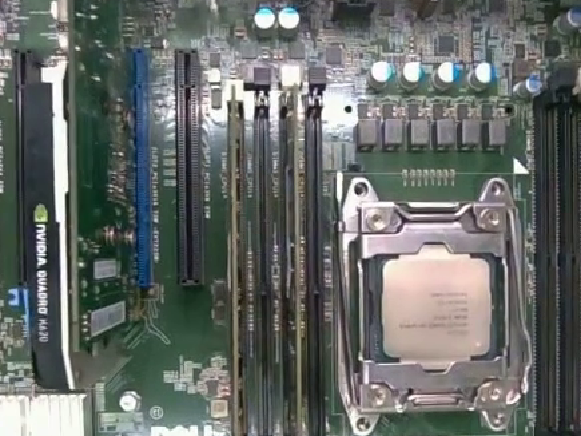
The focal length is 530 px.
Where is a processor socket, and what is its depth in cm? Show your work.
Location: (433, 336)
Edges: (432, 410), (434, 204)
Apparent span = √((434 - 432)² + (410 - 204)²) = 206 px
Actual span ≈ 8.2 cm
Depth = focal length · actual span / apparent span = 530 · 8.2 / 206 = 21.1 cm
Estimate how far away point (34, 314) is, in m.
0.14
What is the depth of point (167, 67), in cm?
20.9
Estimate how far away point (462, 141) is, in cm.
20.8
